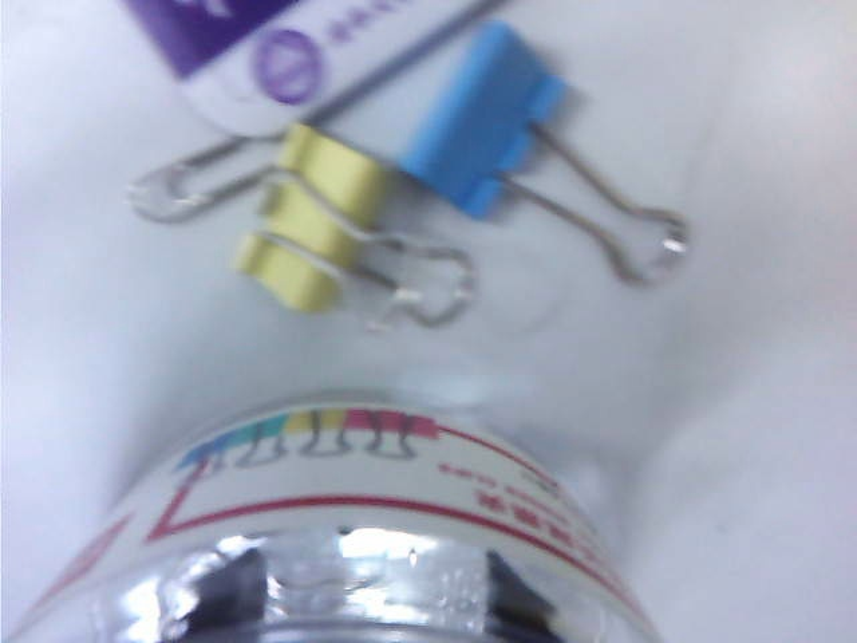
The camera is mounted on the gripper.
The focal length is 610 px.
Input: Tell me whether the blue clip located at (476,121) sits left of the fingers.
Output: no
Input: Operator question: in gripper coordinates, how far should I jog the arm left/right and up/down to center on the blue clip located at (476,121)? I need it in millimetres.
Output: right: 14 millimetres, up: 58 millimetres
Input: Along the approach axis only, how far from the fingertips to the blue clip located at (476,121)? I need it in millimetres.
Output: roughly 35 millimetres
